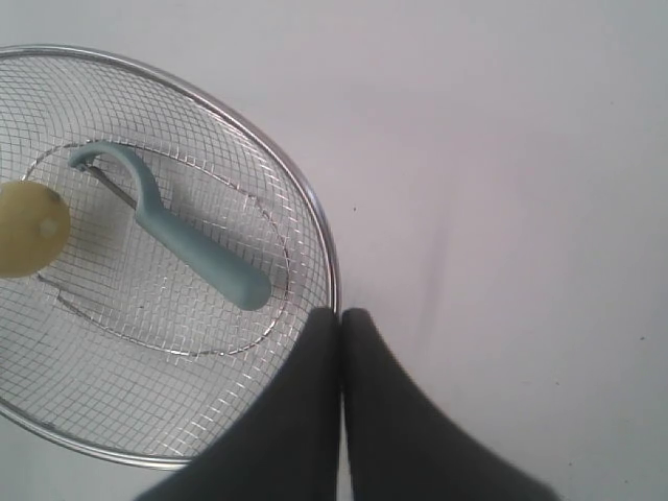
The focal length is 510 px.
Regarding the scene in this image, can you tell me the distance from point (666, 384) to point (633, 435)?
3.1cm

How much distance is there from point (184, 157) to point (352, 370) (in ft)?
0.850

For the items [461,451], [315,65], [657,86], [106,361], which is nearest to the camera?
[461,451]

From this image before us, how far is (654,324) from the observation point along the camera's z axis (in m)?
0.256

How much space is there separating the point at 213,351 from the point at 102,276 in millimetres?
92

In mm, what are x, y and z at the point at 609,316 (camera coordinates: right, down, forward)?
(139, 45, 261)

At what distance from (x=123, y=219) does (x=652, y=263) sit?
306mm

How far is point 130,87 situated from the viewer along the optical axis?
292 millimetres

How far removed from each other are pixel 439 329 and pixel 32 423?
9.31 inches

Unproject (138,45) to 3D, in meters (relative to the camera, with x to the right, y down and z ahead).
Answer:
(-0.124, -0.117, 0.331)

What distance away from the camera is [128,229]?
337 millimetres

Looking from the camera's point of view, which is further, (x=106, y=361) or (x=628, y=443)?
(x=106, y=361)

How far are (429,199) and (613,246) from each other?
0.094m

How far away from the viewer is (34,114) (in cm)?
33.6

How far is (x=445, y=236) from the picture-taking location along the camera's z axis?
0.283 meters

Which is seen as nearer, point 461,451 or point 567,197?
point 461,451

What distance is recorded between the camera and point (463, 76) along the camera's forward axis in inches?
10.95

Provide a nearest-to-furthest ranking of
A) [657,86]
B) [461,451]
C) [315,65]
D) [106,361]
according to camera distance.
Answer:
[461,451] < [657,86] < [315,65] < [106,361]

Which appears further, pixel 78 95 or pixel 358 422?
pixel 78 95

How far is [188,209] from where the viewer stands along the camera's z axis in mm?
323

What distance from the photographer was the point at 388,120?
0.290 metres

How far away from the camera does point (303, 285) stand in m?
0.303

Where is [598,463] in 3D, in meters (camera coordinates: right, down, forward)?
(0.135, 0.120, 0.264)
